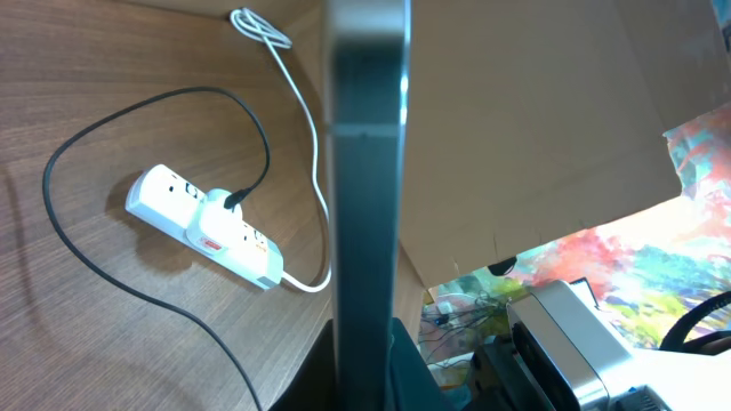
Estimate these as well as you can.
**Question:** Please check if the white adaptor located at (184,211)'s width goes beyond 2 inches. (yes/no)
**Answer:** yes

